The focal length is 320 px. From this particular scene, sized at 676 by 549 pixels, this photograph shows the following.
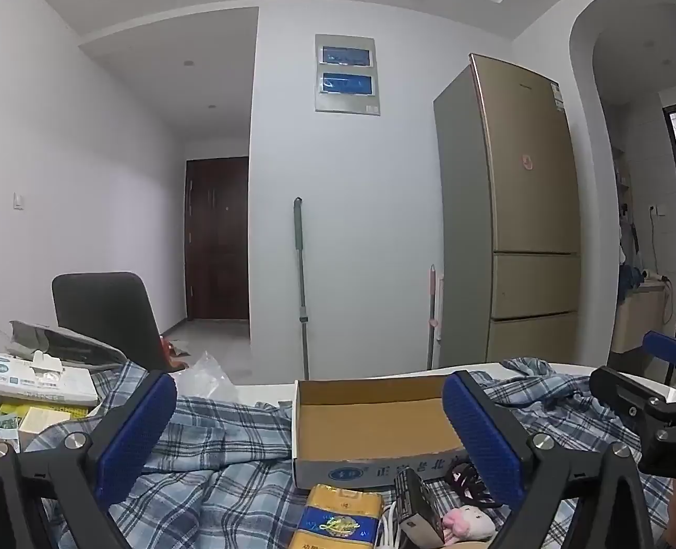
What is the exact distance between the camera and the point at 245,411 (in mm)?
349

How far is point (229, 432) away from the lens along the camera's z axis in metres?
0.301

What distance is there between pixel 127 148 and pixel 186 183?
160.6cm

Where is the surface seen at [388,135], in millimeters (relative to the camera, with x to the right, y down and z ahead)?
(263, -689, 1482)

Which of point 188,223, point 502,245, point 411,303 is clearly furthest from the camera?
point 188,223

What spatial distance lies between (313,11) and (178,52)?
1088 millimetres

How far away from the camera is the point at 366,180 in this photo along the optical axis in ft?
4.868

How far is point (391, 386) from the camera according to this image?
1.441ft

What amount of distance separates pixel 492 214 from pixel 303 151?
893 millimetres

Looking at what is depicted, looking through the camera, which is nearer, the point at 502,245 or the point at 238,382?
the point at 502,245

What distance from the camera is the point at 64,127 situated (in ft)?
4.247

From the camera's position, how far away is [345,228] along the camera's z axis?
4.870 ft

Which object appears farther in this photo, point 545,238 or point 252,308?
point 252,308

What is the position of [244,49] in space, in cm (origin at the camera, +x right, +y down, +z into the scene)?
(-64.0, -166.2, 185.4)

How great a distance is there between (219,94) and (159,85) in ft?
1.993

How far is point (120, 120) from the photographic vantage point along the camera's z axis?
2.016 m

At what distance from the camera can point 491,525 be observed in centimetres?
16.8

